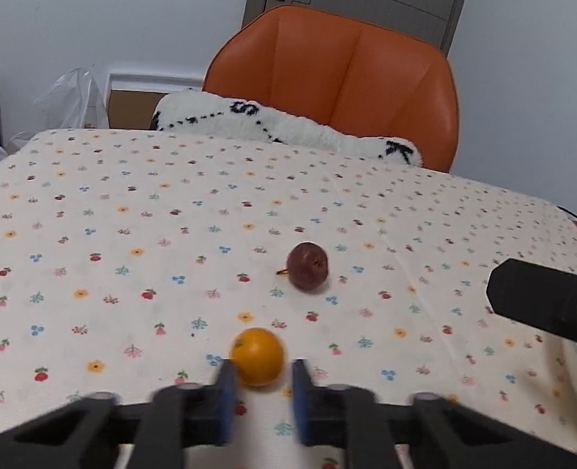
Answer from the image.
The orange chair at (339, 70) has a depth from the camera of 724 millimeters.
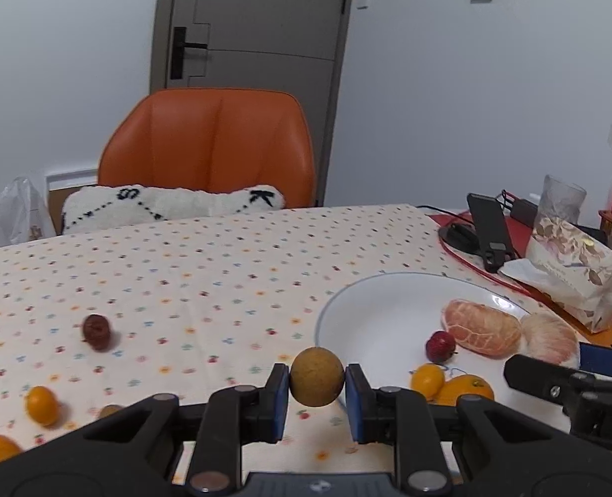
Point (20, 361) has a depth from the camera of 215 millimeters.
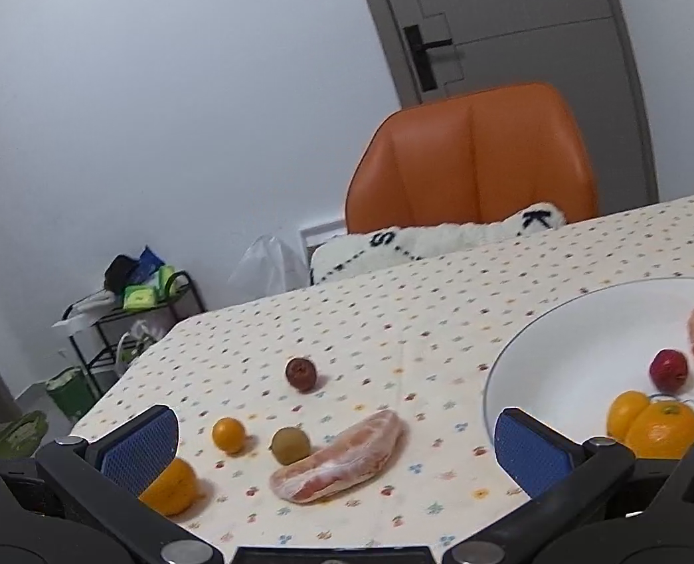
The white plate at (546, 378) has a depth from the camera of 268 millimeters.
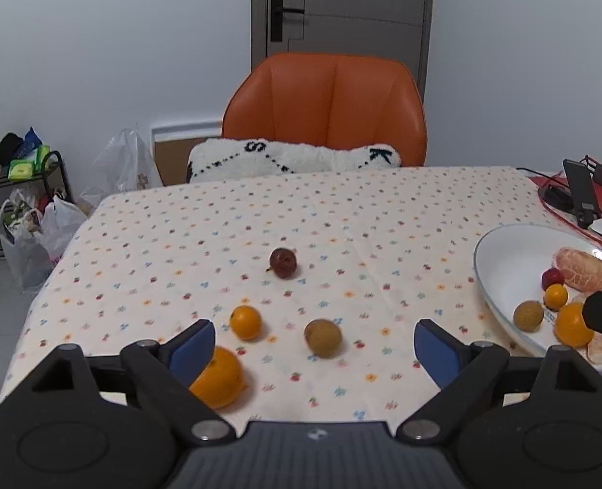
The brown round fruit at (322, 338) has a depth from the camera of 241 millimeters.
